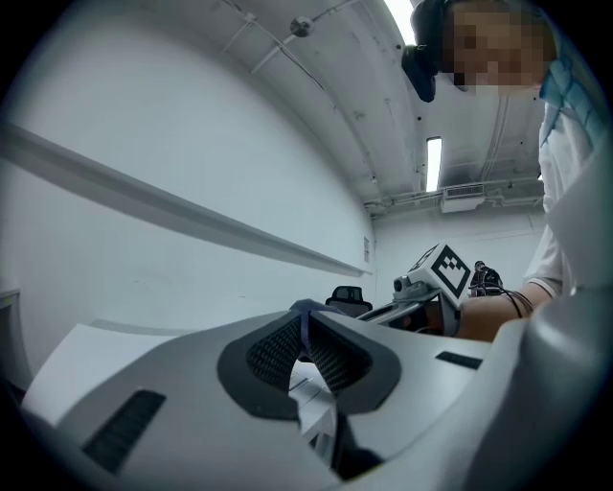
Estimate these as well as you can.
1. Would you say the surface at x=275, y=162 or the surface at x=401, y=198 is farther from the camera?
surface at x=401, y=198
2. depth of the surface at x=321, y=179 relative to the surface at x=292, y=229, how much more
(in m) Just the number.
0.50
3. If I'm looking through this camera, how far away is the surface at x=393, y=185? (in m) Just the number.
2.74
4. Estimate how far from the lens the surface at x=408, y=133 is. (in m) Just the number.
1.62
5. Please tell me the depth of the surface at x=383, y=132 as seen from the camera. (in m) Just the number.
1.74
